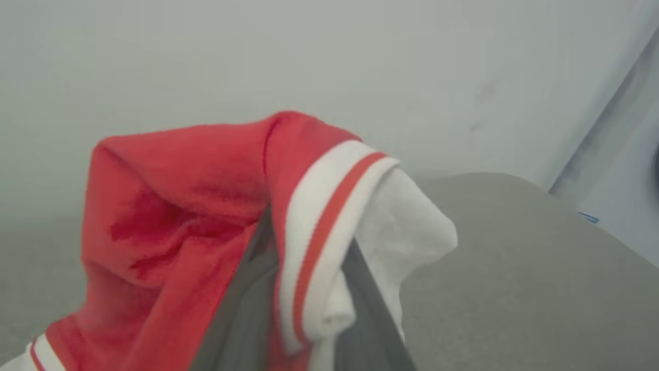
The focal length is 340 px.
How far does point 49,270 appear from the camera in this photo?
278 millimetres

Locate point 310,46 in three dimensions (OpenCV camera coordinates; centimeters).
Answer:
(-2.8, -19.8, 47.8)

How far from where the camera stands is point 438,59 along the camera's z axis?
0.580 m

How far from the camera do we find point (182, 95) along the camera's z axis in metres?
0.444

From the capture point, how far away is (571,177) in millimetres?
975

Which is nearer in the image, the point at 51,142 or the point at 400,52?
the point at 51,142

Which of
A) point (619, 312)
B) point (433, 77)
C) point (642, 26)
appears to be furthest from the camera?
point (642, 26)

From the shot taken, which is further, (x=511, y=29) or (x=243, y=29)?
(x=511, y=29)

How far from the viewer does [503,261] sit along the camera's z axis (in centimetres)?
41.0

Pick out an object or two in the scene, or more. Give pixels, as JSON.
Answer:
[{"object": "garment", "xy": [179, 189]}]

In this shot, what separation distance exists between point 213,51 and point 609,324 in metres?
0.563

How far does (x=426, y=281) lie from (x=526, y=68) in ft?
1.784

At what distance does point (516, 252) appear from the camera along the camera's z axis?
1.416 feet

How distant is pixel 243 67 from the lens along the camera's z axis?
1.498 feet

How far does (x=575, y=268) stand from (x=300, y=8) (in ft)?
1.612

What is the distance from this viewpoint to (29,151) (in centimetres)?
40.6

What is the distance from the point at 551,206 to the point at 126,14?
678 mm

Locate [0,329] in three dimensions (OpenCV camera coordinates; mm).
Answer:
(-242, 107, 225)
